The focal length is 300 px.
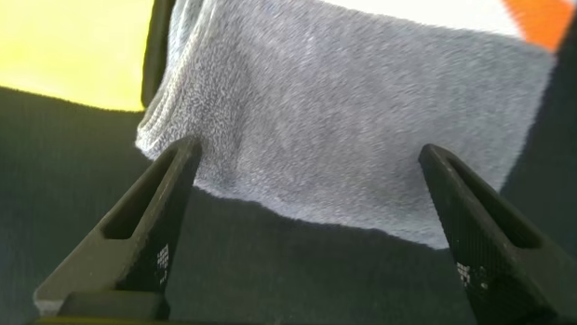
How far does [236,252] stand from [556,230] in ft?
0.65

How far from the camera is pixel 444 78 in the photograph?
0.13 metres

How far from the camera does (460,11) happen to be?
0.13 metres

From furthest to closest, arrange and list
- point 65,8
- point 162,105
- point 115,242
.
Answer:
point 65,8 → point 162,105 → point 115,242

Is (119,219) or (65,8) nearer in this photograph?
(119,219)

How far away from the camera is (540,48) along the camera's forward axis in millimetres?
128

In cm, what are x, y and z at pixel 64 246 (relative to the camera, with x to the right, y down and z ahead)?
(-15.8, 5.9, 20.9)

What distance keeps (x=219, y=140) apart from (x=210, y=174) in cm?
1.6

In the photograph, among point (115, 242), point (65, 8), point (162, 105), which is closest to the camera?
point (115, 242)

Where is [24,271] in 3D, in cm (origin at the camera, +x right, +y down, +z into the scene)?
(-19.3, 8.0, 21.7)

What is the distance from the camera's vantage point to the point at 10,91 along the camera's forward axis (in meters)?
0.19

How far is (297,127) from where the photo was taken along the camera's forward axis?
5.56 inches

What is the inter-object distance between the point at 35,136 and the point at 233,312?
176 millimetres

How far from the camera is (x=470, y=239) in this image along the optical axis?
0.300 feet

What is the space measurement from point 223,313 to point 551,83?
24.4 centimetres

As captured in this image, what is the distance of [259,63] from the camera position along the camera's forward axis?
0.14 m

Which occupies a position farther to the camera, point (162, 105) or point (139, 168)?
point (139, 168)

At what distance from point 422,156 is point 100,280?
4.69 inches

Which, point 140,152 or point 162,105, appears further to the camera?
point 140,152

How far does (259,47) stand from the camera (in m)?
0.14

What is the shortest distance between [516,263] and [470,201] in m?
0.02

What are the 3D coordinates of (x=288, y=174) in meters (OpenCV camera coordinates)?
(0.000, 0.005, 0.138)

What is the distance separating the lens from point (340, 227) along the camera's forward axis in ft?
0.63
